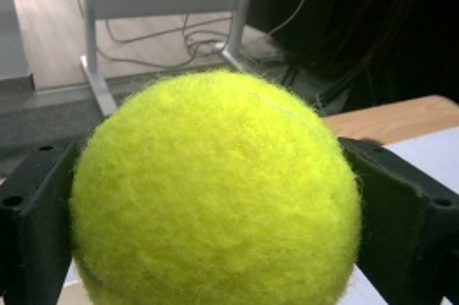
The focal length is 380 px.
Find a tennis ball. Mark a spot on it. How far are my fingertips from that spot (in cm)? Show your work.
Where the fingertips would meet: at (198, 180), depth ≈ 10.8 cm
Tennis ball: at (214, 204), depth ≈ 7.4 cm
Forward = object depth − fingertip depth = 7.4 − 10.8 = -3.4 cm
Right of the fingertips ≈ 0.2 cm
Down from the fingertips ≈ 0.6 cm
Distance = √(forward² + right² + down²) = √((-3.4)² + 0.2² + 0.6²) = 3.5 cm
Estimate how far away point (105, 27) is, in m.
2.207
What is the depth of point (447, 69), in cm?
135.7
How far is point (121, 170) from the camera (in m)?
0.081
